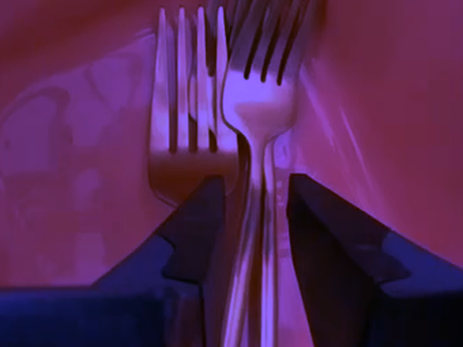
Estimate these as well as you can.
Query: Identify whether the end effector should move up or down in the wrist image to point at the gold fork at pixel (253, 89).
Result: up
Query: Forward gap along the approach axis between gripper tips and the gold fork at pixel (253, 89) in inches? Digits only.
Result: 1.3
